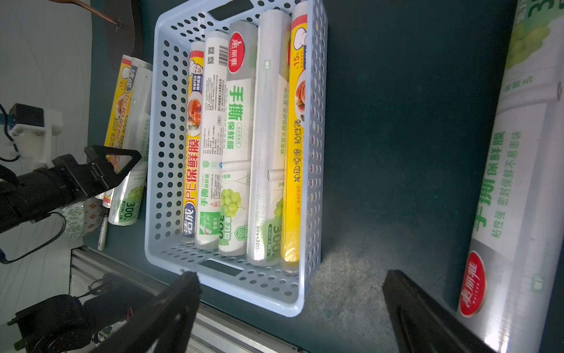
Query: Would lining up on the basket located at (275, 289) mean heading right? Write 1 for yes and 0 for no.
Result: 0
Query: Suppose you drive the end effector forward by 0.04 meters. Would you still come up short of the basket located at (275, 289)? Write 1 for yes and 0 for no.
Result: 1
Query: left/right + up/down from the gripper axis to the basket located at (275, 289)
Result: 0.012 meters to the left; 0.108 meters down
